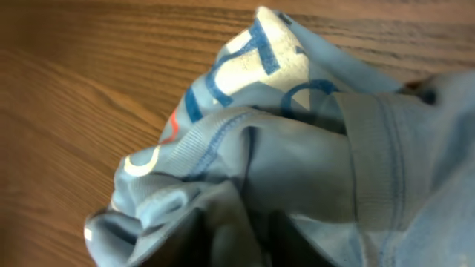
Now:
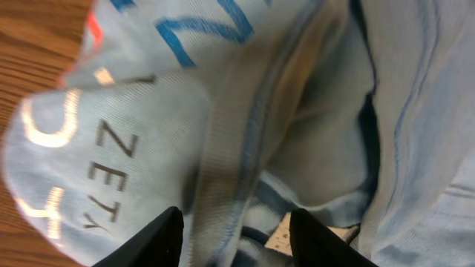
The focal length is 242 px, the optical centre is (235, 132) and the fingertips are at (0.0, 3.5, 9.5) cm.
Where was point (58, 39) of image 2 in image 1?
[147, 112]
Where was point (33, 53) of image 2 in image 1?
[128, 117]
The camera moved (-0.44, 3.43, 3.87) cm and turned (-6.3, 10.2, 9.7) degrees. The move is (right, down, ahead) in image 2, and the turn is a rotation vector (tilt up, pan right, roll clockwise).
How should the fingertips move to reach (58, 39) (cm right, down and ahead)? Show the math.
In image 1: (147, 112)
Lens distortion: small
Corrected for the turn = (147, 112) rotated by (6.3, -10.2, -9.7) degrees = (88, 103)
Shift in y = 103 − 39 = 64 px
Pixels from centre = 103 − 132 = -29 px
Depth = (focal length × move down − pixels from centre × move ahead) / shift = (242 × 3.43 − (-29) × 3.87) / 64 = (830.06 − (-112.23)) / 64 = 942.29 / 64 = 14.7 cm
Right of the camera ≈ -10.9 cm
Down from the camera ≈ -5.7 cm
From the fingertips = (right, down, depth) − fingertips = (-10.9, -5.7, 14.7) − (0.0, 3.5, 9.5) = (-10.9, -9.2, 5.2) cm
Between the fingers? no
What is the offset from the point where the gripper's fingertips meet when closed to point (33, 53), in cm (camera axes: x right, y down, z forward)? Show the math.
In image 1: (128, 117)
Lens distortion: small
Corrected for the turn = (128, 117) rotated by (6.3, -10.2, -9.7) degrees = (67, 111)
Shift in y = 111 − 53 = 58 px
Pixels from centre = 111 − 132 = -21 px
Depth = (focal length × move down − pixels from centre × move ahead) / shift = (242 × 3.43 − (-21) × 3.87) / 58 = (830.06 − (-81.27)) / 58 = 911.33 / 58 = 15.7 cm
Right of the camera ≈ -13.3 cm
Down from the camera ≈ -5.2 cm
From the fingertips = (right, down, depth) − fingertips = (-13.3, -5.2, 15.7) − (0.0, 3.5, 9.5) = (-13.3, -8.7, 6.2) cm
Between the fingers? no
